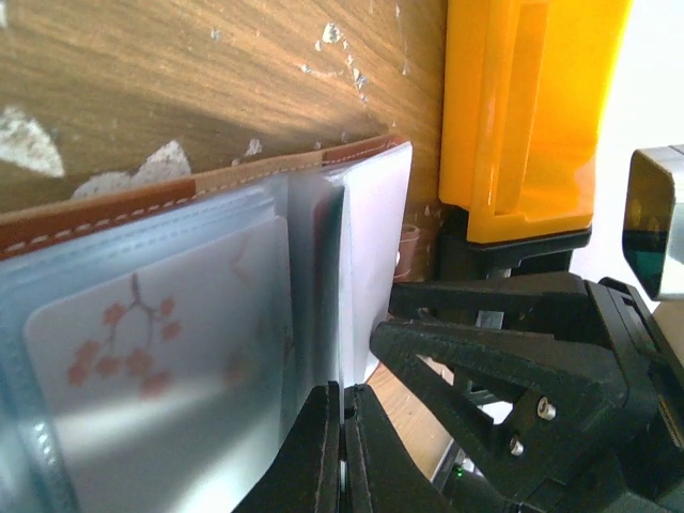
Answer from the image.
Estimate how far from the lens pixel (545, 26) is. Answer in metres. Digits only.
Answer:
0.165
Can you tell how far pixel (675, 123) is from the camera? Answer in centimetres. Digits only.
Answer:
56.5
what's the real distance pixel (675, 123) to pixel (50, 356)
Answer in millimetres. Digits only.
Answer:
738
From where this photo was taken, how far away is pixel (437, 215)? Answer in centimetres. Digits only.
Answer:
24.5
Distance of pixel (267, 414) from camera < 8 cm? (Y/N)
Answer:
N
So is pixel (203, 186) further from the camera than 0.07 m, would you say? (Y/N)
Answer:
Y
